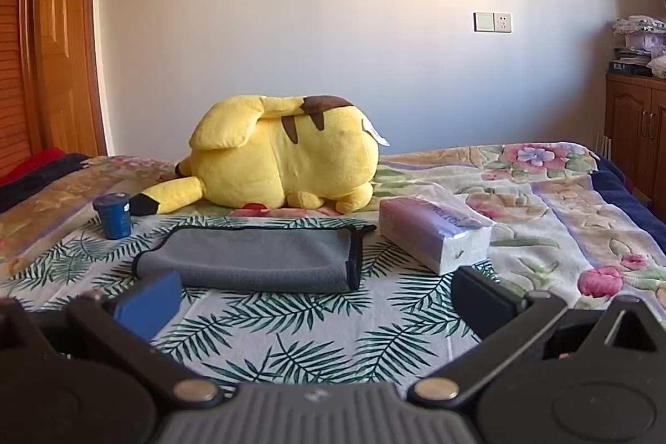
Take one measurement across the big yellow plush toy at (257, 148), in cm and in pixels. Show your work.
True size ≈ 20.9 cm
Edge pixels: (257, 95), (259, 203)
Size in pixels = √((259 − 257)² + (203 − 95)²) = 108 px
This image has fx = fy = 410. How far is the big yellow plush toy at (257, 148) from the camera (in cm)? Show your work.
Distance = focal length × true size / size in pixels = 410 × 20.9 / 108 = 79.3 cm
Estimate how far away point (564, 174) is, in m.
0.830
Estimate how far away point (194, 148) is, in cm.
76.1
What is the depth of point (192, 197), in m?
0.756
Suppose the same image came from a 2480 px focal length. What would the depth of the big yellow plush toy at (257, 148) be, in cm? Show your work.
Distance = focal length × true size / size in pixels = 2480 × 20.9 / 108 = 479.9 cm
